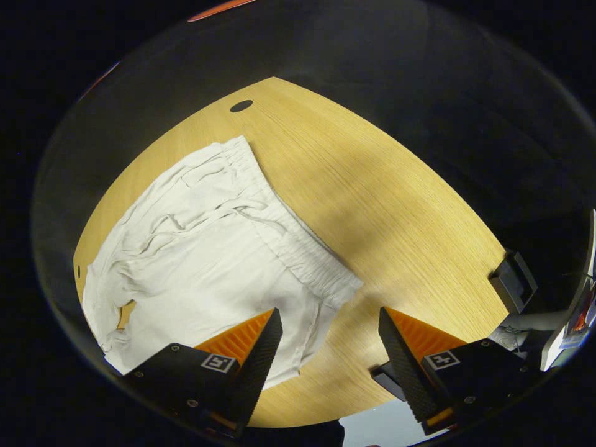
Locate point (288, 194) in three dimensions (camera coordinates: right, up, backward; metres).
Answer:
(-0.011, 0.040, -0.239)

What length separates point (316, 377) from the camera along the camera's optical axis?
0.478 feet

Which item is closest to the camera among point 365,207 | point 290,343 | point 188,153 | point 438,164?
point 290,343

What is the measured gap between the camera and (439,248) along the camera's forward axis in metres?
0.18

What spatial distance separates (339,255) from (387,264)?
52mm

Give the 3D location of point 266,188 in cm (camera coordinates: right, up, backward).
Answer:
(-3.7, 4.7, -22.9)

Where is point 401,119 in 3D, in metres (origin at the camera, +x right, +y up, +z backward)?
(0.349, 0.427, -0.545)

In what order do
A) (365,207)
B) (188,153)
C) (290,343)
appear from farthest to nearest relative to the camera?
(188,153) > (365,207) > (290,343)

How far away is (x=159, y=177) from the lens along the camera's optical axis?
265mm

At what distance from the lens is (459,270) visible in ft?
0.54

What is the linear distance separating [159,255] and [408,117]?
0.80m

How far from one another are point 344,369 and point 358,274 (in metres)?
0.12

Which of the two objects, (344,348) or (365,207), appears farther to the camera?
(365,207)

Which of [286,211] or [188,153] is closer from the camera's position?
[286,211]

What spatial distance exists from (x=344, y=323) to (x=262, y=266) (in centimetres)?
10.3

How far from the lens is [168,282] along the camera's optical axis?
0.20m

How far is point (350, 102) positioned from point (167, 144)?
1.821 ft

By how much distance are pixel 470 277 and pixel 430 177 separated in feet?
0.52

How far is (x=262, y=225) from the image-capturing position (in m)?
0.21

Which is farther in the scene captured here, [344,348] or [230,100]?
[230,100]

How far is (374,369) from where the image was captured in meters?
0.14

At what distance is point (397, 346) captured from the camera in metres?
0.08

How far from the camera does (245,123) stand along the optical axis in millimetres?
324
